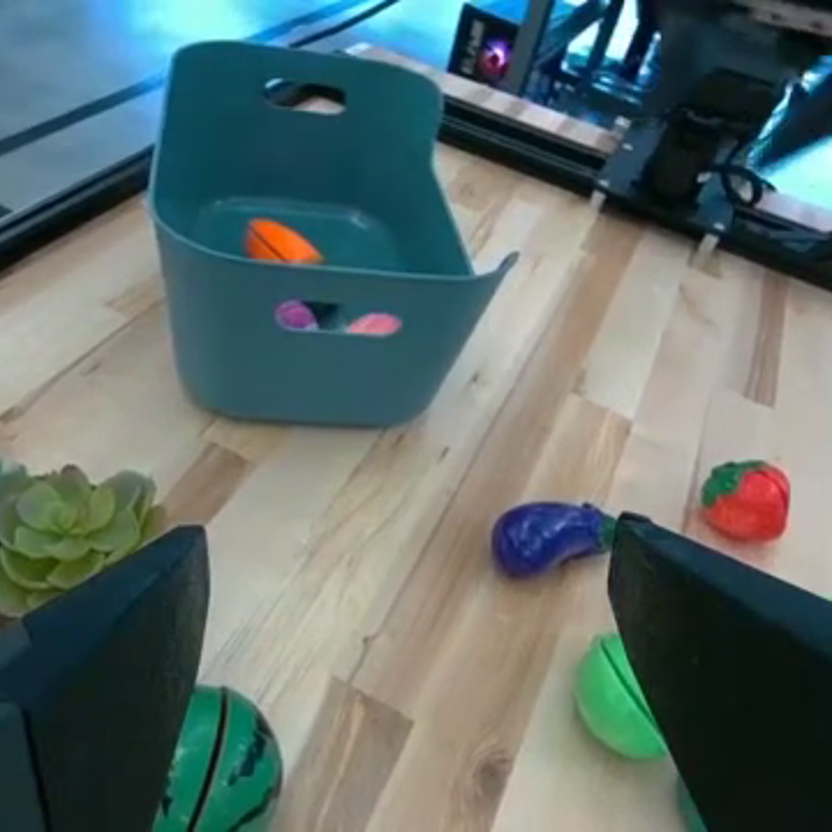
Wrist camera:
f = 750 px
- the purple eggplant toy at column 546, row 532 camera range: 0.370 metres.
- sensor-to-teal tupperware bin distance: 0.580 metres.
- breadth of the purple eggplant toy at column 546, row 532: 0.029 metres.
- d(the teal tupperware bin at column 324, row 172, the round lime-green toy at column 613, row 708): 0.433 metres.
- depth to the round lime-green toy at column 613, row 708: 0.305 metres.
